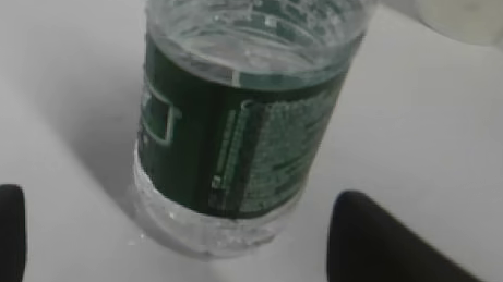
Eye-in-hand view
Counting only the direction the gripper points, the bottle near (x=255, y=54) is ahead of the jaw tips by 21 millimeters.
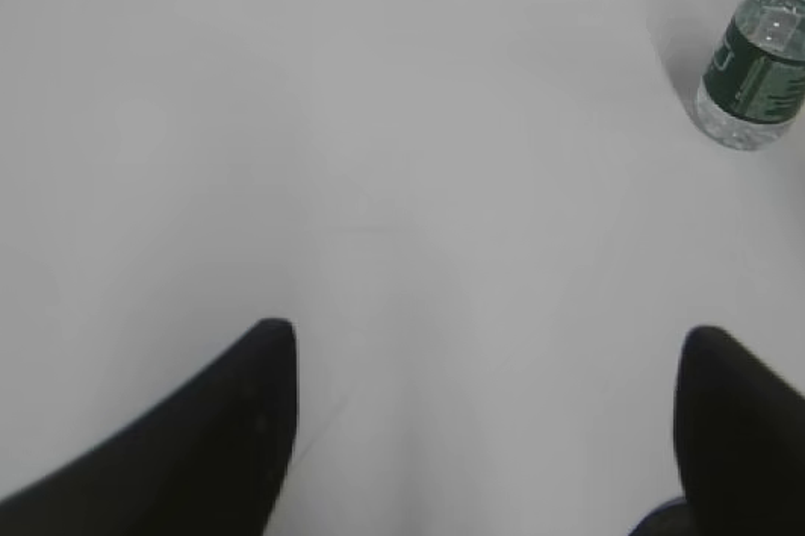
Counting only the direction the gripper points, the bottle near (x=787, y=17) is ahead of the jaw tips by 307 millimeters.
